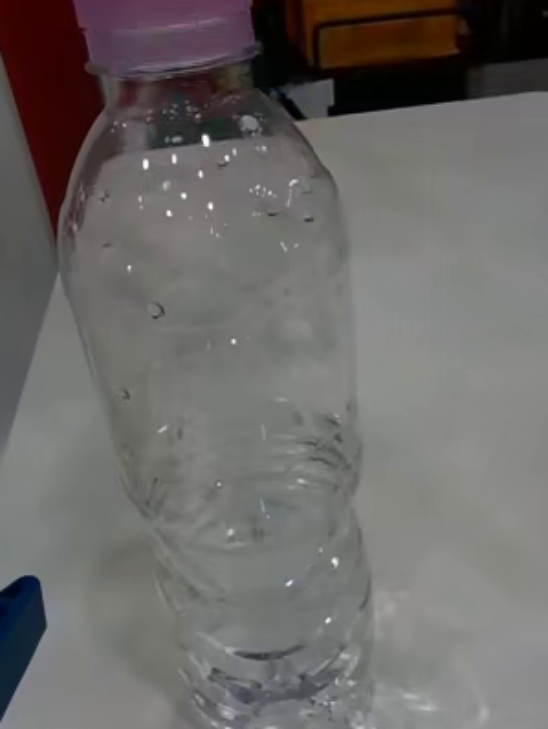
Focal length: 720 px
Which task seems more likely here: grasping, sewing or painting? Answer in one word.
Grasping
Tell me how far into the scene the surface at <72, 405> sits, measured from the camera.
39.5 cm
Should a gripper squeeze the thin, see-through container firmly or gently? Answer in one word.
Gently
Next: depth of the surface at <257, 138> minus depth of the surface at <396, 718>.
-8.5 cm
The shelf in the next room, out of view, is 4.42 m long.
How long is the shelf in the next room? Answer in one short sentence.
The shelf in the next room is 4.42 m long.
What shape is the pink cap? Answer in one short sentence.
It is a short, round cylinder.
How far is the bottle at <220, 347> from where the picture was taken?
14.3 cm
